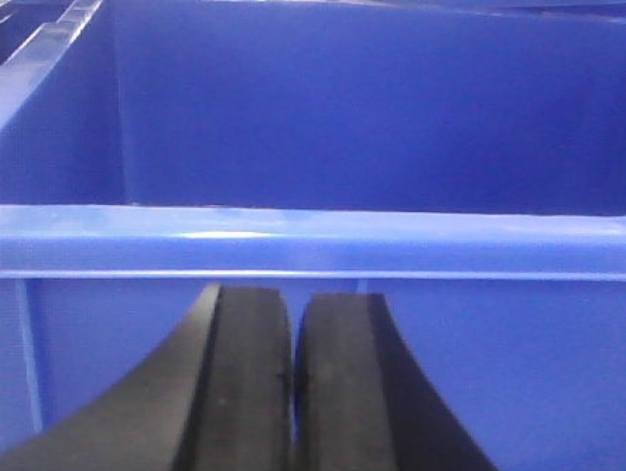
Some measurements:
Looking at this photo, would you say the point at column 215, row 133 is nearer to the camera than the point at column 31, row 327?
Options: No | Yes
No

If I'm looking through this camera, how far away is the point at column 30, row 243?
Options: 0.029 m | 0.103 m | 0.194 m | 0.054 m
0.194 m

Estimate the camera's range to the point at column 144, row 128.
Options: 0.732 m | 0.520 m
0.520 m

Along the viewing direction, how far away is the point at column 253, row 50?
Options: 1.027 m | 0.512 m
0.512 m

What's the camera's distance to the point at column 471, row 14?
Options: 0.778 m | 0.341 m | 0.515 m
0.515 m

